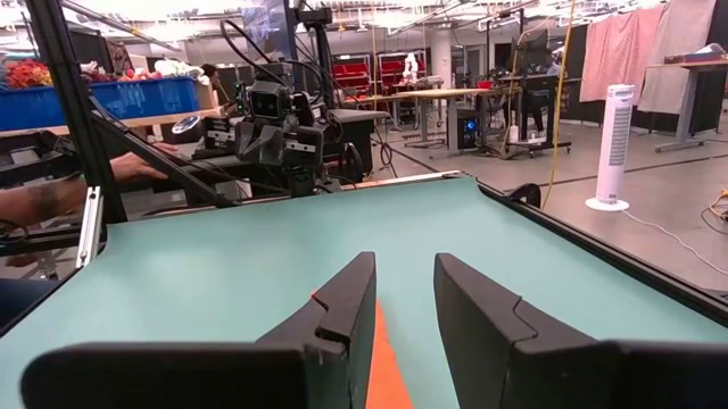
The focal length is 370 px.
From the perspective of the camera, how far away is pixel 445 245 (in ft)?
1.692

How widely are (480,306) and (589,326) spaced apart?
13.77 inches

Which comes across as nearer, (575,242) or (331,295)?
(331,295)

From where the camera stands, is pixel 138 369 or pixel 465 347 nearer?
pixel 138 369

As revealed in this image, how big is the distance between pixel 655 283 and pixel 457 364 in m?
0.423

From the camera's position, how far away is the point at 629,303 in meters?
0.376

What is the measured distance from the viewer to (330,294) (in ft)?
0.249

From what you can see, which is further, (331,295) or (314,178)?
(314,178)

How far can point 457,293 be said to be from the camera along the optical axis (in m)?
0.081

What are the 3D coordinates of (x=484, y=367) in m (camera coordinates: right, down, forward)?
(0.022, 0.030, 0.068)

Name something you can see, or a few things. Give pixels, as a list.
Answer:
- forearm [67,193]

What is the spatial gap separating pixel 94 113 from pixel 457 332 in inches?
27.64

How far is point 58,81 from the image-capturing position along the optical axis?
0.546m

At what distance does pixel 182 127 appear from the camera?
1.088m

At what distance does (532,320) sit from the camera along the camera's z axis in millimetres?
64

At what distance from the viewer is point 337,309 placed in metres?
0.069

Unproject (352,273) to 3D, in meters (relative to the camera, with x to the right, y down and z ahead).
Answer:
(-0.004, 0.016, 0.088)
